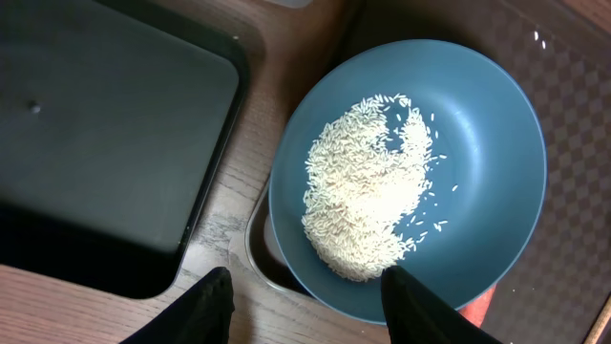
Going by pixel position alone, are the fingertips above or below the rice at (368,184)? below
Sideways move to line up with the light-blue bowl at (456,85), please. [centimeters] 11.1 centimetres to the right
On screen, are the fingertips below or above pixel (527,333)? above
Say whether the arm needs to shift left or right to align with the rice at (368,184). right
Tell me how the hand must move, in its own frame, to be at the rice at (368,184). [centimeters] 4.9 centimetres to the right / 4.7 centimetres down / 14.9 centimetres forward
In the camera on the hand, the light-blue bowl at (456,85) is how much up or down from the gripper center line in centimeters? 2.9 centimetres up
